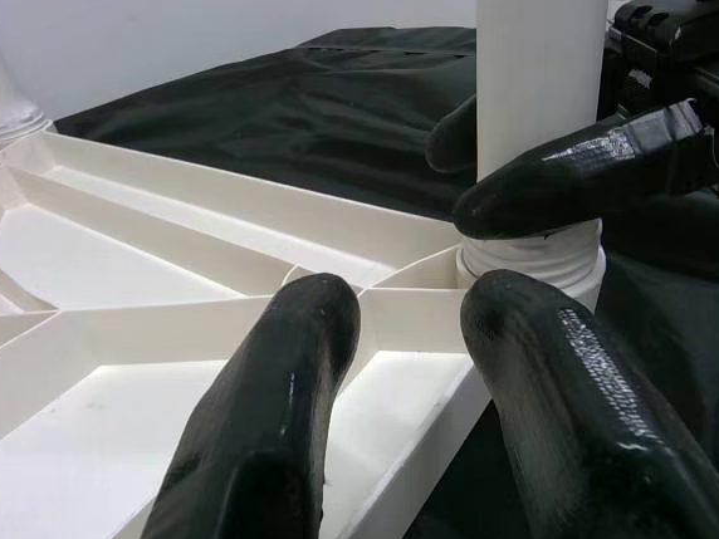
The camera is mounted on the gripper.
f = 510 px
Operator: Is the camera closer to pixel [65, 265] than to pixel [714, 5]? True or false?
Robot: false
Operator: Estimate depth: pixel [220, 216].
Robot: about 30.9 cm
Operator: How far is pixel [568, 372] from where the picture was taken?
Robot: about 6.3 cm
Operator: What depth would a depth sensor at the camera report for pixel [219, 197]?
Robot: about 30.4 cm
Operator: Give me the range from the camera to pixel [146, 319].
Robot: about 20.4 cm
Operator: What is the direct line distance between pixel [146, 319] and pixel [568, 372]?
Robot: about 18.0 cm
